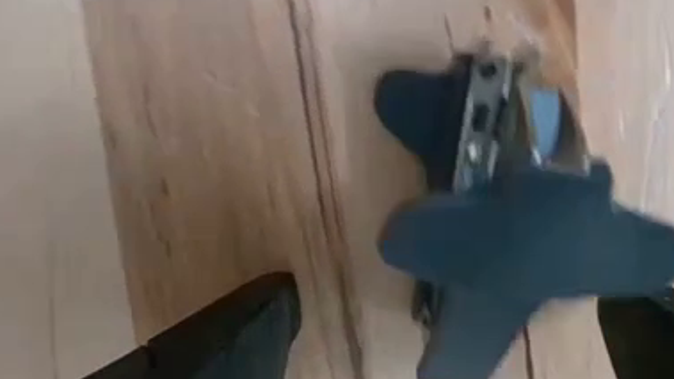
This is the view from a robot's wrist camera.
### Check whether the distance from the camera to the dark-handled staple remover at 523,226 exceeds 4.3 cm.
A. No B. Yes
B.

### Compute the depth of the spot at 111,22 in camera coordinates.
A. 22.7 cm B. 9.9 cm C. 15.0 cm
B.

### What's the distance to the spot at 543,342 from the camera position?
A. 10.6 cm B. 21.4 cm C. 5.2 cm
A.

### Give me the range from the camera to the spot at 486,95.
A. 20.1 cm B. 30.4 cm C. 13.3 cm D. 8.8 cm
D.

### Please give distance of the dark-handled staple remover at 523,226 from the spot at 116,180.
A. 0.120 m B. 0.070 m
B.

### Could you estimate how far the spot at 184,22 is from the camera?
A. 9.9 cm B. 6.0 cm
A.

